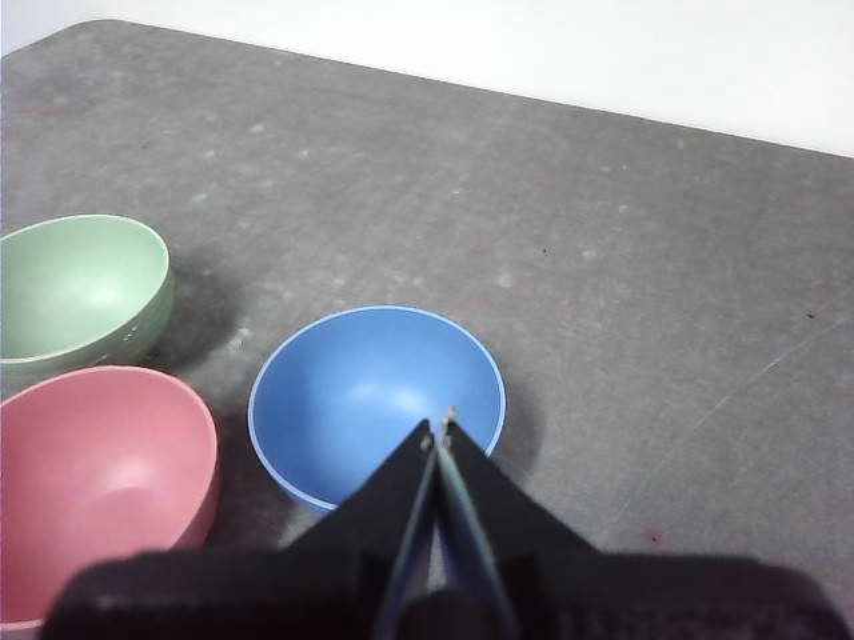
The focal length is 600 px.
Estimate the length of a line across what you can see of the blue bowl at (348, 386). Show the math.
Actual size ~ 14.7 cm
Edges: (253, 439), (489, 356)
Size in the image = sqrt((489 - 253)**2 + (439 - 356)**2) = 250 px
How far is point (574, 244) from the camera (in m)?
0.566
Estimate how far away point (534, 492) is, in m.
0.390
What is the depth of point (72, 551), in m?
0.360
